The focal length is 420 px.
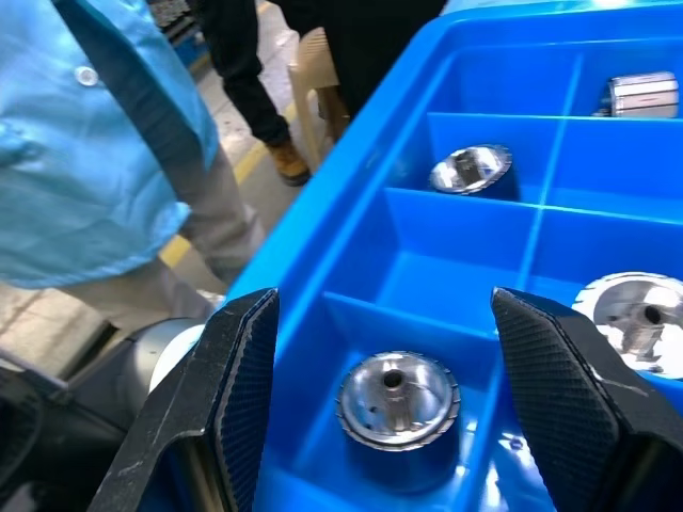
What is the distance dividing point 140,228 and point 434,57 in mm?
474

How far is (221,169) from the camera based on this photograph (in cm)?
76.9

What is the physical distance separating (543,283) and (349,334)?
70mm

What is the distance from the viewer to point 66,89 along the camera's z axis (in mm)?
421

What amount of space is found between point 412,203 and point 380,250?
0.071 ft

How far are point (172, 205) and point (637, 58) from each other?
56.3cm

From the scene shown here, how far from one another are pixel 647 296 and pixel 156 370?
0.923ft

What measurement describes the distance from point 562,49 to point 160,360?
11.74 inches

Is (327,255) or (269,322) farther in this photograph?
(327,255)

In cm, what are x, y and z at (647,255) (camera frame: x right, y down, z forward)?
(9.3, -0.2, 12.4)

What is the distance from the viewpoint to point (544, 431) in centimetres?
7.7

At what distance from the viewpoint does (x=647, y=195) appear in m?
0.154

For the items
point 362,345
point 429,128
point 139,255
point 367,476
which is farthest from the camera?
point 139,255

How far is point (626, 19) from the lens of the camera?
16.0 centimetres

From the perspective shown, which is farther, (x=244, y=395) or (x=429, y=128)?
(x=429, y=128)

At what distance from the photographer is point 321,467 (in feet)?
0.413

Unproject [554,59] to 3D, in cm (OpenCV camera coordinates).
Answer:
(9.5, -8.9, 18.0)

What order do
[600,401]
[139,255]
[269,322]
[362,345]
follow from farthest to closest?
1. [139,255]
2. [362,345]
3. [269,322]
4. [600,401]

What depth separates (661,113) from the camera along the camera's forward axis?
15.4cm

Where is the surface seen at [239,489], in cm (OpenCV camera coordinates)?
(-1.6, 3.7, 6.6)

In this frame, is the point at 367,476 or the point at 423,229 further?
the point at 423,229

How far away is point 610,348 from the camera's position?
7.1 centimetres

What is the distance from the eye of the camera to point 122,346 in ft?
1.005
